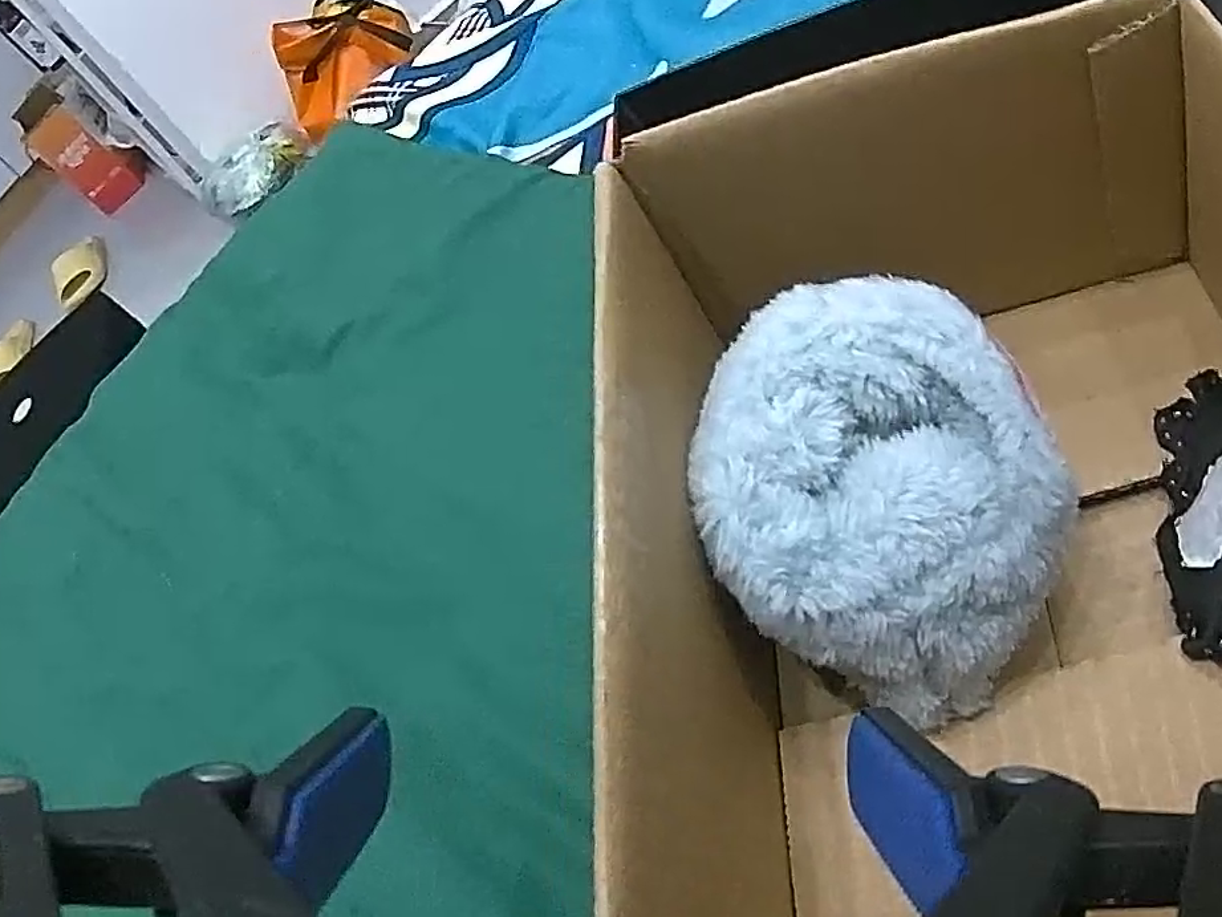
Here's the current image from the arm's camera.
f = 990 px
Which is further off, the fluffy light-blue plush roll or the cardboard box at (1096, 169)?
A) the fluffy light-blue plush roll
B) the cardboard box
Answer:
B
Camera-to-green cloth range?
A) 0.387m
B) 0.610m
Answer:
A
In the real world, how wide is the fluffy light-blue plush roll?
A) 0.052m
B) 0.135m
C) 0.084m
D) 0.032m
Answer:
C
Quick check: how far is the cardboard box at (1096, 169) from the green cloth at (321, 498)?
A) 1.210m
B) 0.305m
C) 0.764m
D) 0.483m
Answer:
B
